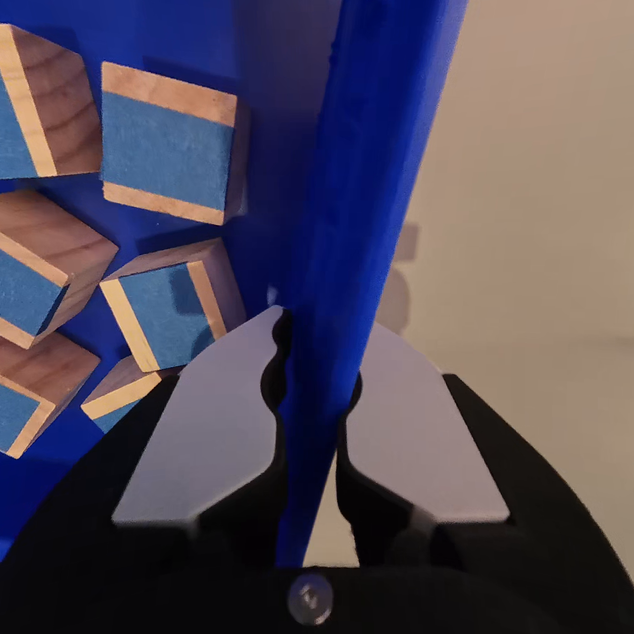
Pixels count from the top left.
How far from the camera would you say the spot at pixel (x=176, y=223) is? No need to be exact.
Around 17 centimeters.
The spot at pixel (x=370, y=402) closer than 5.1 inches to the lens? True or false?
true
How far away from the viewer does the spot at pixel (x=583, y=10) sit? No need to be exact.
The spot at pixel (x=583, y=10) sits about 14 centimeters away.
